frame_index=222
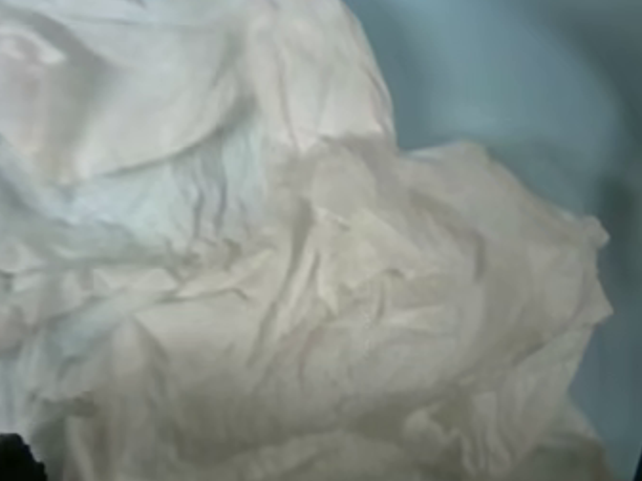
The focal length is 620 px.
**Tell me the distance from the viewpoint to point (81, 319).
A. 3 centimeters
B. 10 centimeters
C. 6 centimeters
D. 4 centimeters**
B

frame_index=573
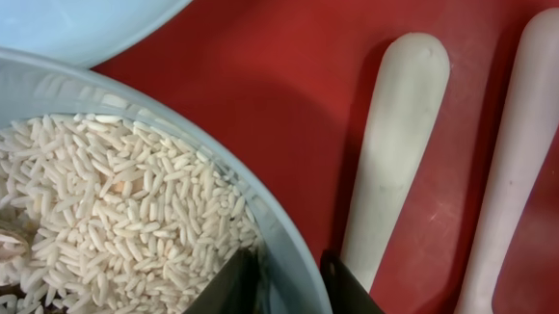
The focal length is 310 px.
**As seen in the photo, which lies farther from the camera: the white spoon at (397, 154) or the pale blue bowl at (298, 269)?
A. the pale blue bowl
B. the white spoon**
B

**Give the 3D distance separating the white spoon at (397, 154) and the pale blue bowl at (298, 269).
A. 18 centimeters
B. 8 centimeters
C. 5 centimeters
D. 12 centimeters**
C

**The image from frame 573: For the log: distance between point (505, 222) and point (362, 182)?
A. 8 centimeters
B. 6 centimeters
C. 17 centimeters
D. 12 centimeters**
B

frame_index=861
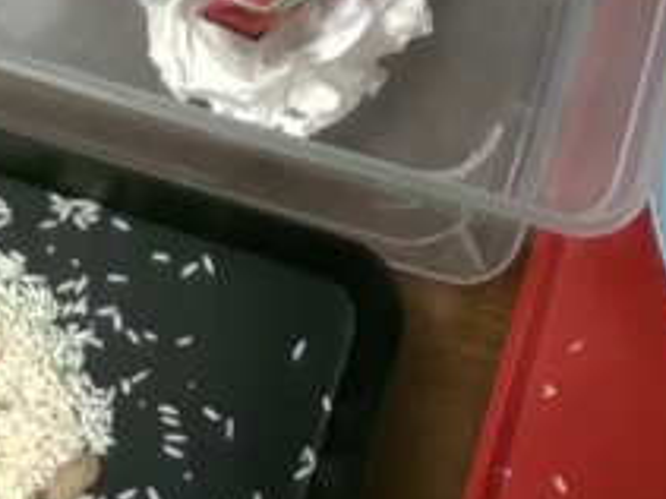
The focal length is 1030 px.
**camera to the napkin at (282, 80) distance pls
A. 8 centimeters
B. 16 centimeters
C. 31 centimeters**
C

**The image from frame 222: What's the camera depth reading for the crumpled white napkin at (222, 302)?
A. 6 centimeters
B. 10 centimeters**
B

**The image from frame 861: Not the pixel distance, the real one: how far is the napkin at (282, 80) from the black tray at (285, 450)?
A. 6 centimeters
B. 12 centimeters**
B

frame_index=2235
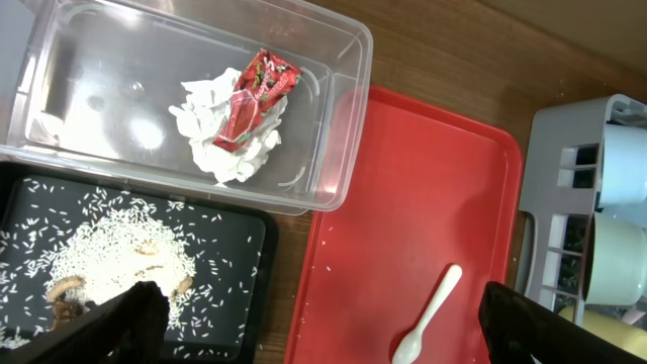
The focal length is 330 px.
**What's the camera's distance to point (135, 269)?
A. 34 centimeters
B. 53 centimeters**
A

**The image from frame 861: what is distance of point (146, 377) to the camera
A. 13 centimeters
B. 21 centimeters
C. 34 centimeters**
C

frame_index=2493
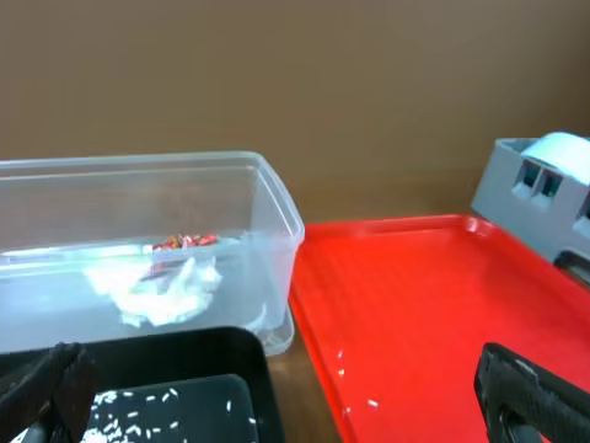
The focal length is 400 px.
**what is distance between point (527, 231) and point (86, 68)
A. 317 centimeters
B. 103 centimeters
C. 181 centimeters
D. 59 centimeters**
D

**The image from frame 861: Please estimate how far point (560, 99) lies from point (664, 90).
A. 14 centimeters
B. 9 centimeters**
B

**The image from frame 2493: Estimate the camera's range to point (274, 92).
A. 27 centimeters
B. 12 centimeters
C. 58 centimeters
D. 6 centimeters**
C

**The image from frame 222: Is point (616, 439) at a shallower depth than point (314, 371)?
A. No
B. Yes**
A

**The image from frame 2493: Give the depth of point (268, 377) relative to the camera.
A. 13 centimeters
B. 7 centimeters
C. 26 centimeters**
C

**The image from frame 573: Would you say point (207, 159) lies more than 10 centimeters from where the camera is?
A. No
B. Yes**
A

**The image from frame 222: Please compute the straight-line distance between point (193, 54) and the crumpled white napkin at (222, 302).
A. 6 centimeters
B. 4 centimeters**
B

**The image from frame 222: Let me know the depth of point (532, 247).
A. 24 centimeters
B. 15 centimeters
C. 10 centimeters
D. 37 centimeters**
C

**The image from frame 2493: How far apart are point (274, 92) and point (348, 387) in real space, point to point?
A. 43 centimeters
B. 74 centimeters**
A

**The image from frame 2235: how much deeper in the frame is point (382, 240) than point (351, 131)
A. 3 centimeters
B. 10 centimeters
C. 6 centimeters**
B

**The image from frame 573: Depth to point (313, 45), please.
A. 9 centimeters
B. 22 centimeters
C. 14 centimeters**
A

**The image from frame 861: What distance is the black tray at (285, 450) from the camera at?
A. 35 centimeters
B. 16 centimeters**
A

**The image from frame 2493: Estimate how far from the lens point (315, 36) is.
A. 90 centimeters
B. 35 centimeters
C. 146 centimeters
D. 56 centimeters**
D

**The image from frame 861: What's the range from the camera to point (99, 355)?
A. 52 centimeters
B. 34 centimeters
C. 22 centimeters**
B

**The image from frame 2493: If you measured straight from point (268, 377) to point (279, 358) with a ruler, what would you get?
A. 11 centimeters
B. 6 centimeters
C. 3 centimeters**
B

